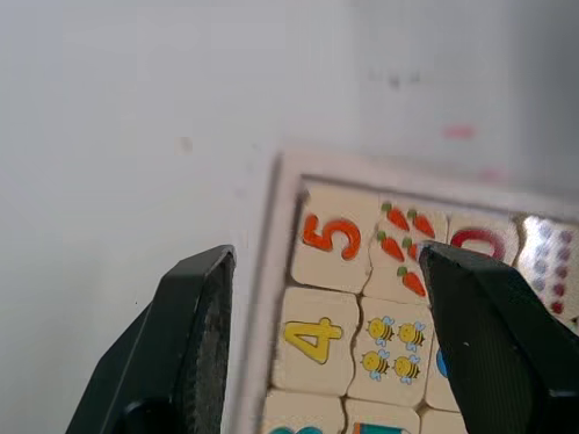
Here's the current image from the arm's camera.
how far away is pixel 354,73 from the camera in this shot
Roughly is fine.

0.18 m

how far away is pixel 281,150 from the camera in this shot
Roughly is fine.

0.17 m

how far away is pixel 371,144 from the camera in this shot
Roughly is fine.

0.18 m

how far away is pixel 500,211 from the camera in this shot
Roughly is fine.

0.18 m

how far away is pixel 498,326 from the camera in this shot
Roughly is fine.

0.07 m

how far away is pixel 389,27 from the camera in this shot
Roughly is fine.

0.18 m

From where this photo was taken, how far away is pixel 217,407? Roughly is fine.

0.08 m

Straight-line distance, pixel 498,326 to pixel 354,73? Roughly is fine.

0.13 m

